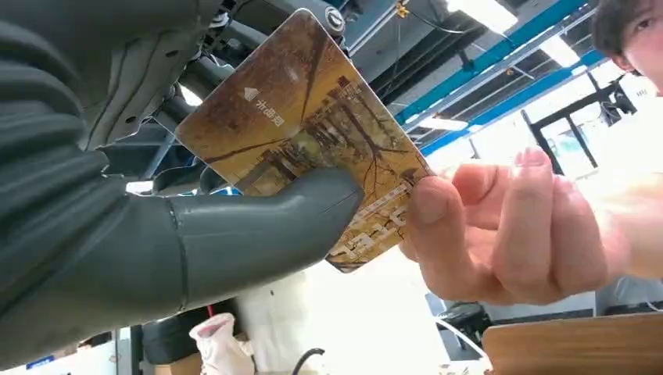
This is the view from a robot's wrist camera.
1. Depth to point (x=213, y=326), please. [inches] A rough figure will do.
roughly 29 in
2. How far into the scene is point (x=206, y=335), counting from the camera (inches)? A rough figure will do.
roughly 29 in
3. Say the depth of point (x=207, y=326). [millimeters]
roughly 743 mm
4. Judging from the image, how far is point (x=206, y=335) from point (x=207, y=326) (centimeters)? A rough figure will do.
roughly 2 cm
